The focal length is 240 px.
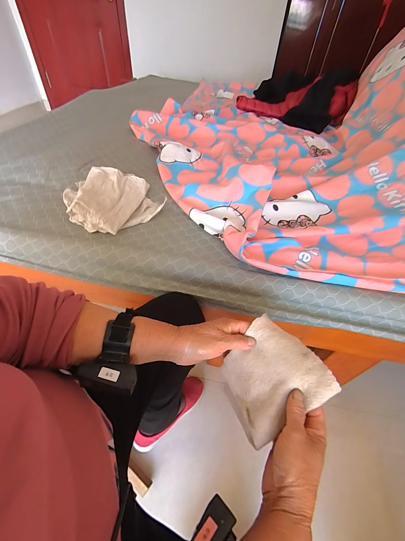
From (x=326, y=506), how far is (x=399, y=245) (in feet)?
2.36

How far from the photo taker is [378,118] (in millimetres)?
922

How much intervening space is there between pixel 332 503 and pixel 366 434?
219 mm

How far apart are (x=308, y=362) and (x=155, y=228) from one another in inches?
17.84

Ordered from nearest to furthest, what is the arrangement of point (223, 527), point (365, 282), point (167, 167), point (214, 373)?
point (223, 527)
point (365, 282)
point (167, 167)
point (214, 373)

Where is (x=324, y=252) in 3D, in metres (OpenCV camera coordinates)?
(0.281, -0.042, 0.559)

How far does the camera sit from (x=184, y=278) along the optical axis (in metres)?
0.54

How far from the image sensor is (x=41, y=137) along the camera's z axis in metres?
0.92

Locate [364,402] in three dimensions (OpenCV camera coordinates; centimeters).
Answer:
(53.0, 43.1, 79.4)

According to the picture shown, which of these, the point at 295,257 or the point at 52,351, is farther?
the point at 295,257

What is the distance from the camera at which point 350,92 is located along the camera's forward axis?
1128 mm

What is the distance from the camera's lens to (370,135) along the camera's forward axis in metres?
0.90

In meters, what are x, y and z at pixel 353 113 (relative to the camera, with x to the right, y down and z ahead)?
(0.658, -0.681, 1.052)

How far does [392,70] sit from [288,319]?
1.08m

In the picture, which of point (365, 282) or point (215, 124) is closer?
point (365, 282)

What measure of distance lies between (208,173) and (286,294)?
46.0 centimetres

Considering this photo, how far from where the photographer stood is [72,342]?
0.31m

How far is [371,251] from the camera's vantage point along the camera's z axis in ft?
1.96

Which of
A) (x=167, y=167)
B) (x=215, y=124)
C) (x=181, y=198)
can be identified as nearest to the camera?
(x=181, y=198)

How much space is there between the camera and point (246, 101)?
1213mm

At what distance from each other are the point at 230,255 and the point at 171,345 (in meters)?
0.28

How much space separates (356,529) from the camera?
618 millimetres

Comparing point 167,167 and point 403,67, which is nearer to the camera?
point 167,167
